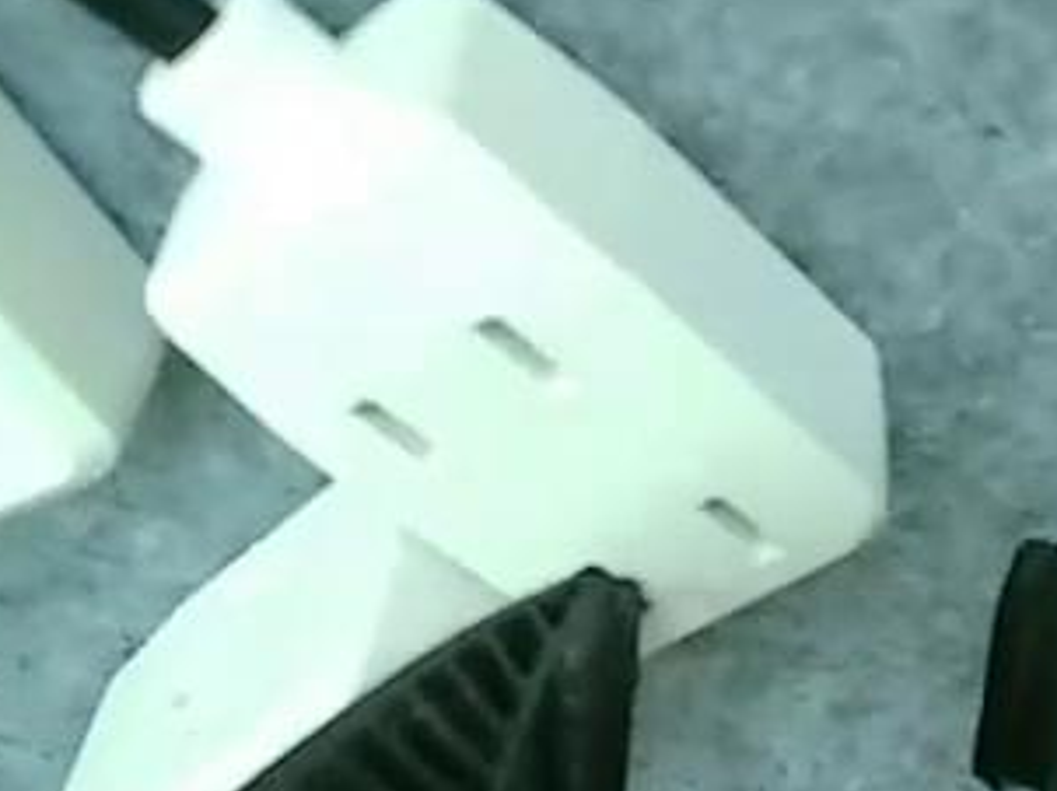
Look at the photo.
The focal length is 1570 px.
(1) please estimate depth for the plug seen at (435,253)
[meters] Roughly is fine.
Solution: 0.13 meters
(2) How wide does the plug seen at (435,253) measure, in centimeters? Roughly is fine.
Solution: 4 centimeters
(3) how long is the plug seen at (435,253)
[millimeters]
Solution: 76 millimeters
